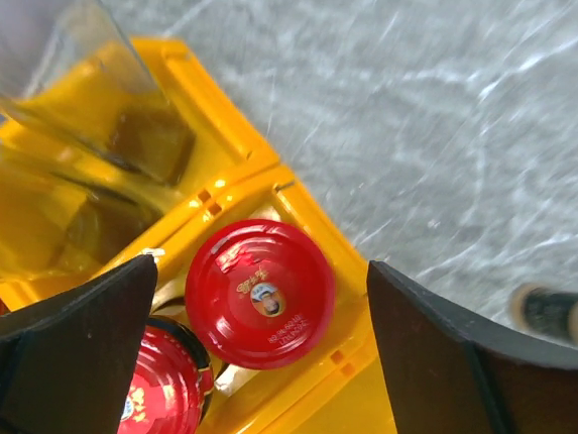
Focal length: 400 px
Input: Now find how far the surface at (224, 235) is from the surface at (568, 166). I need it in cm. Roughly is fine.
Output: 30 cm
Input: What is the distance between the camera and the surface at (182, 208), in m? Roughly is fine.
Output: 0.23 m
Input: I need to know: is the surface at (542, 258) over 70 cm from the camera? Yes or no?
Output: no
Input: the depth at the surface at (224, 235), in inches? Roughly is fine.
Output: 7 in
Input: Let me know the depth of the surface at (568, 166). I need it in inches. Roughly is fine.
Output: 13 in
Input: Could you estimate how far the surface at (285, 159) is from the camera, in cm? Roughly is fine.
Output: 32 cm
